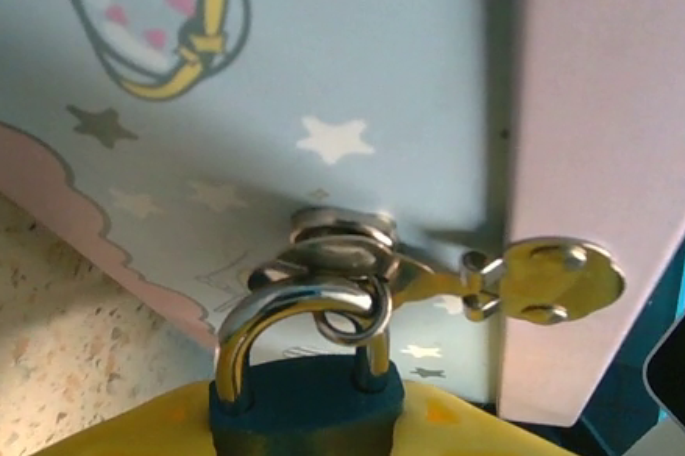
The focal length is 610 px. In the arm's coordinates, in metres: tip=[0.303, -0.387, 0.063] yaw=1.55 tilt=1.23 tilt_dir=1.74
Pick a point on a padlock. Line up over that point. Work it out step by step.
Padlock: pixel (301, 427)
Going straight down, the gripper lands at: (52, 356)
Gap right in the picture: about -0.018 m (as if seen from straight overhead; perspective puts the point's pixel right of the landing spot)
Gap up in the picture: about 0.014 m (as if seen from straight overhead; perspective puts the point's pixel below the landing spot)
Picture right, in the arm's axes = (cos(yaw), sin(yaw)) = (cos(1.55), sin(1.55)) = (0.021, 1.000)
Picture up, in the arm's axes = (-sin(yaw), cos(yaw)) = (-1.000, 0.021)
Move = gap right * picture right + gap up * picture up = -0.018 * (0.021, 1.000) + 0.014 * (-1.000, 0.021) = (-0.014, -0.018) m
New position = tip + move = (0.303, -0.387) + (-0.014, -0.018) = (0.289, -0.405) m
Distance to move = sqrt((-0.014)^2 + (-0.018)^2) = 0.023 m
Lined up before moving (within 0.02 m)? 0.023 >= 0.02, so no
